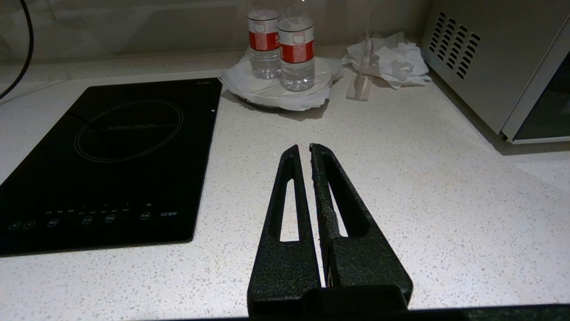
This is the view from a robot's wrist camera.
Query: i need the depth for the point at (x=466, y=31)
Result: Roughly 19.5 in.
Query: Can you tell if the point at (x=59, y=147) is more than 8 in away from the camera? (Y/N)
Result: Y
Query: Is the point at (x=57, y=101) more in the foreground than the point at (x=543, y=17)? (Y/N)
Result: N
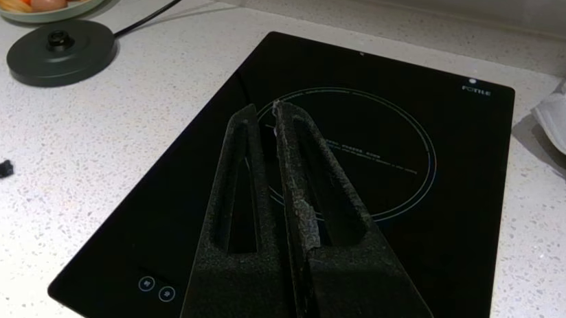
Query: i need the depth for the point at (x=24, y=200)
Result: Roughly 15.5 in.
Query: Can you tell if the point at (x=162, y=20) is more than 10 in away from the camera? (Y/N)
Result: Y
Query: Is the point at (x=152, y=246) more in the foreground than the point at (x=176, y=58)? (Y/N)
Result: Y
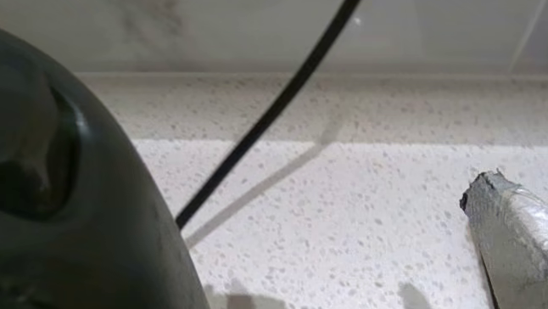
Query: i need the depth for the point at (x=278, y=163)
Result: Roughly 13.0 in.
Query: Can you tell if the point at (x=129, y=88) is more than 5 in away from the camera? (Y/N)
Result: Y
Query: Is the point at (x=541, y=225) more in the foreground than the point at (x=438, y=132)? (Y/N)
Result: Y
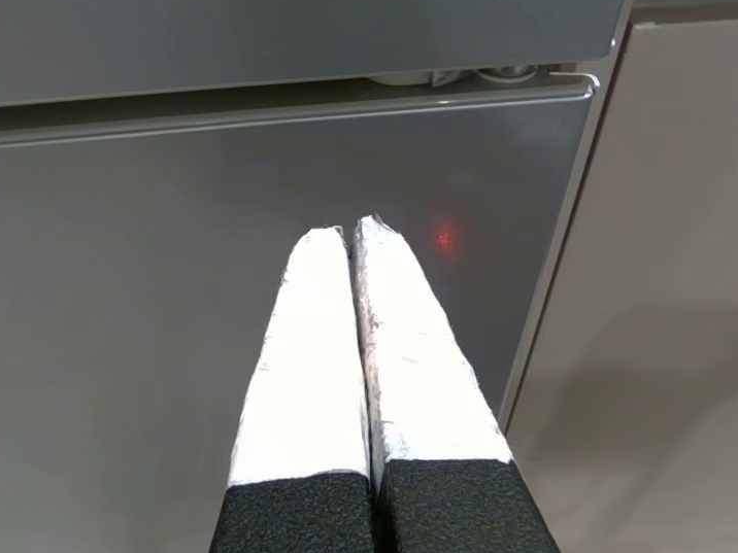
Query: i need the depth for the point at (x=601, y=359)
Result: Roughly 17.7 in.
Query: Can you tell if the point at (x=712, y=301) is more than 30 in away from the camera? (Y/N)
Result: N
Query: Is the point at (x=595, y=412) more in the foreground than the point at (x=693, y=271)? (Y/N)
Result: N
